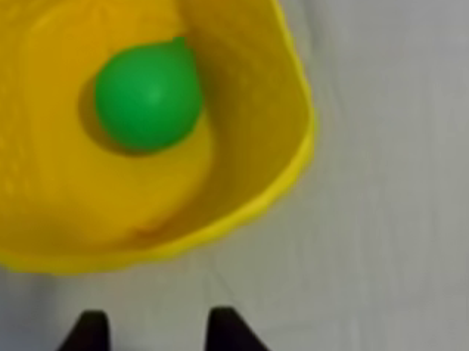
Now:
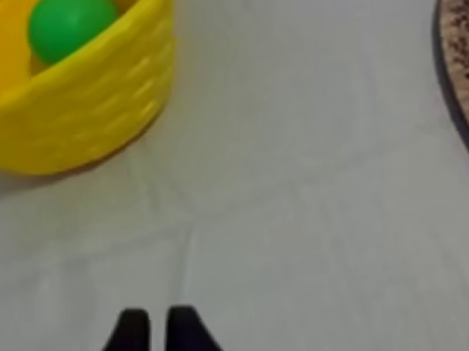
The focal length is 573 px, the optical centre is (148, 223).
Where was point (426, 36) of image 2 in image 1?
out of view
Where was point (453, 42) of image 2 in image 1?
out of view
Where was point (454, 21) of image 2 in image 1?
out of view
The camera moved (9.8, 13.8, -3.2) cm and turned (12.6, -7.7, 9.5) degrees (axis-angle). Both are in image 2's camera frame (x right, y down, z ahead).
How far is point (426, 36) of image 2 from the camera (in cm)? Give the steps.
Match in image 1: out of view, so can't triangulate
Depth by eye ≈ 35.7 cm
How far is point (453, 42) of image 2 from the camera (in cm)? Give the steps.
Match in image 1: out of view, so can't triangulate
Depth by eye ≈ 33.8 cm
